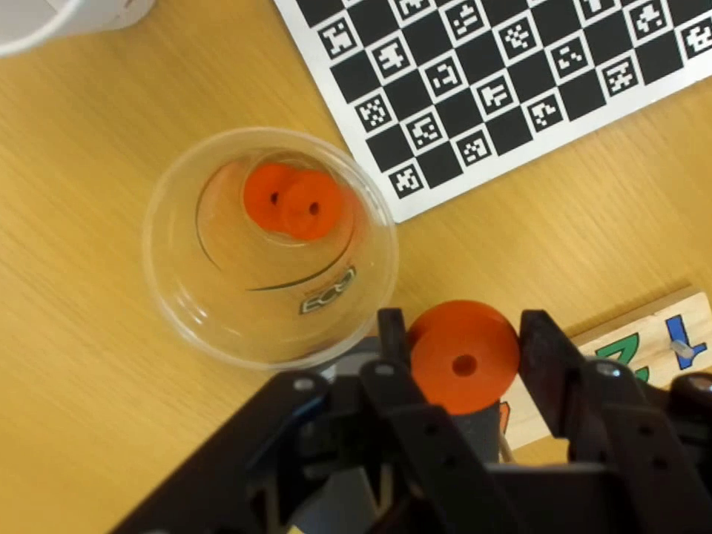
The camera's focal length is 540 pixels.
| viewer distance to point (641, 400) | 11.2 centimeters |
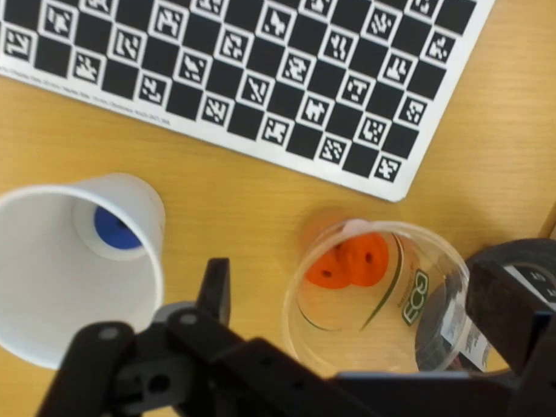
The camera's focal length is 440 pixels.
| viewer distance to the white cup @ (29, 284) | 23.1 centimeters |
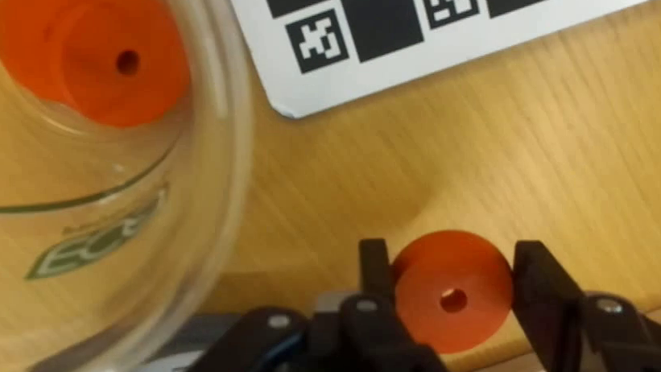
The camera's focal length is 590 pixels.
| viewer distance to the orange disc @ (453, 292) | 16.8 centimeters |
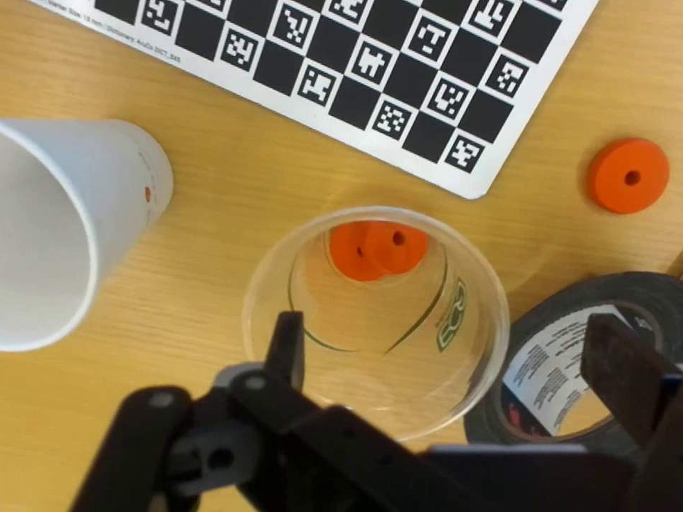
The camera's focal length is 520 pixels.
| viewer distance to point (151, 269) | 30.5 centimeters |
